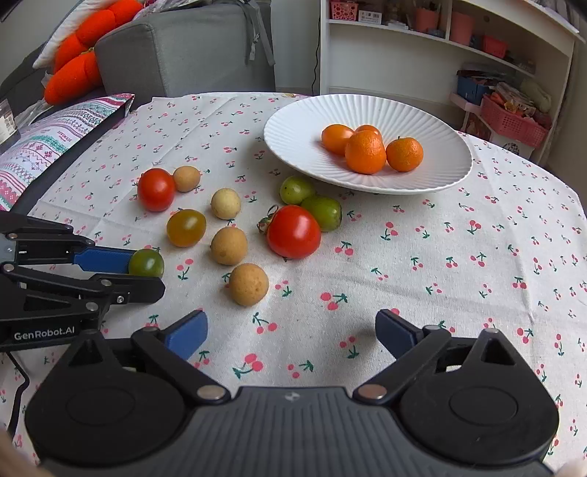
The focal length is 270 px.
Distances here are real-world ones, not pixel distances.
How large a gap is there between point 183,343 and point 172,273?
0.100m

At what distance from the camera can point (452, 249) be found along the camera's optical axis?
192mm

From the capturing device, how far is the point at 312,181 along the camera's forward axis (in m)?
0.253

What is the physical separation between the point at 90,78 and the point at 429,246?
0.777 m

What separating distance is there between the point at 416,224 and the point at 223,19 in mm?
727

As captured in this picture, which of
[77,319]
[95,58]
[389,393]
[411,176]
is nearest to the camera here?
[389,393]

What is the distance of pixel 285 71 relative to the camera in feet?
3.541

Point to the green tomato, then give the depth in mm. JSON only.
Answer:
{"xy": [146, 262], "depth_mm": 170}

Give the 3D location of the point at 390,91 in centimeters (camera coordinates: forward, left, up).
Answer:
(110.5, -48.2, 76.5)

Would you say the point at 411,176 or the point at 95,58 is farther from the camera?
the point at 95,58

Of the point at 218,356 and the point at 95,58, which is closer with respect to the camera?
the point at 218,356

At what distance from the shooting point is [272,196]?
0.237m

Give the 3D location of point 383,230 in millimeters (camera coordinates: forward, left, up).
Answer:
(208, -73, 15)

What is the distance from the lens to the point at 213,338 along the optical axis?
0.507 ft

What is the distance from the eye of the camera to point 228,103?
38.8 cm

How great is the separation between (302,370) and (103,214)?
24.7cm

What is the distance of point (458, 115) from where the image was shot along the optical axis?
3.494ft

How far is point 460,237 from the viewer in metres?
0.199
